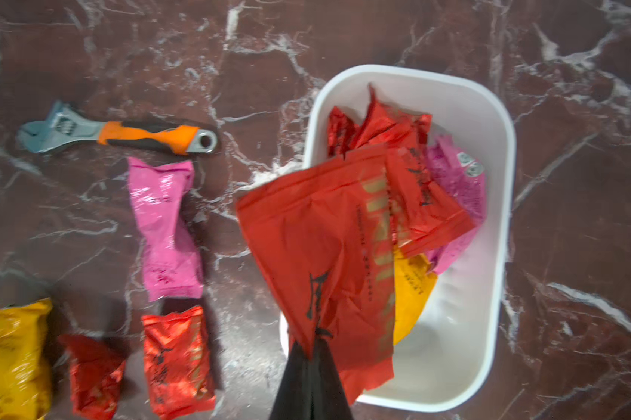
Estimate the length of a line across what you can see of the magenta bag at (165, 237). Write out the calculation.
Real span: about 11.6 cm
Endpoints: (159, 166), (171, 296)
Apparent span = sqrt((171 - 159)^2 + (296 - 166)^2) = 131 px
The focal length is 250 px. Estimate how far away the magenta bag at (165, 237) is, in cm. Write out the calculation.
Distance = focal length * real span / apparent span = 250 * 11.6 / 131 = 22.1 cm
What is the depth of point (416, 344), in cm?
25.1
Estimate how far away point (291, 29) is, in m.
0.28
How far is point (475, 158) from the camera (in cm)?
22.0
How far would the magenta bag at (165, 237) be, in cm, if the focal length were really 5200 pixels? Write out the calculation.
Distance = focal length * real span / apparent span = 5200 * 11.6 / 131 = 460.5 cm
